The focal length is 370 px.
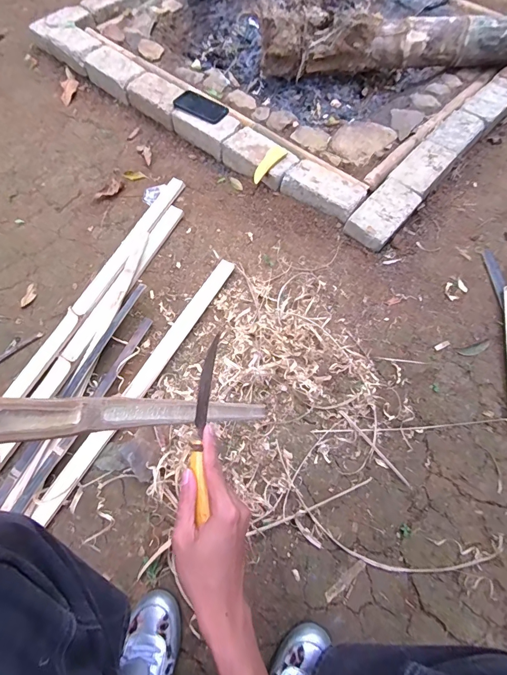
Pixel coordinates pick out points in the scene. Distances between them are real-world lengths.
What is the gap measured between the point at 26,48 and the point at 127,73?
0.542 metres

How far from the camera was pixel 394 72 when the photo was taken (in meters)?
1.398

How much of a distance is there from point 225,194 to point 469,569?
1.010m

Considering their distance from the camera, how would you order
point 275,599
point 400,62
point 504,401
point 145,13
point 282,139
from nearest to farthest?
point 275,599, point 504,401, point 282,139, point 400,62, point 145,13

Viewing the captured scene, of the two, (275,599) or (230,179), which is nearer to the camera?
(275,599)

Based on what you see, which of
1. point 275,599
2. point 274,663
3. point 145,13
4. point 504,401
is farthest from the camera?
point 145,13

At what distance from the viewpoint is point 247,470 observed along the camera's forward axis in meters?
0.706

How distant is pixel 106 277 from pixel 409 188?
813 mm

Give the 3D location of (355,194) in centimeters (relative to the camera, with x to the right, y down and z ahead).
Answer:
(26.1, -36.7, 95.1)

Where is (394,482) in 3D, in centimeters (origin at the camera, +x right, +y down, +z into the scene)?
(26.6, 27.3, 70.1)

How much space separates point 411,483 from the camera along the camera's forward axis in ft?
2.299

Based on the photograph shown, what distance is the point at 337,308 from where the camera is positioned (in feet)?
2.817

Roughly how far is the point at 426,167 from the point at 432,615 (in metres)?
1.017

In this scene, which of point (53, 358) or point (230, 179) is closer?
point (53, 358)

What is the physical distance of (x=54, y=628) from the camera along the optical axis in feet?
1.090

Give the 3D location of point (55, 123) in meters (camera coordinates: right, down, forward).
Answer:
(-0.641, -0.694, 1.205)

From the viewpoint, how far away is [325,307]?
33.81 inches

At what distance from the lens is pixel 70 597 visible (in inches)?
14.46

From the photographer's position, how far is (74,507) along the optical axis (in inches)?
26.39

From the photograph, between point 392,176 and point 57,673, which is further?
point 392,176

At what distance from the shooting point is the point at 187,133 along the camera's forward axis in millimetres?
1118

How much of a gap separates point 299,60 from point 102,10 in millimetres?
777

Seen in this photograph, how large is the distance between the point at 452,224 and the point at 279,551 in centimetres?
90.8
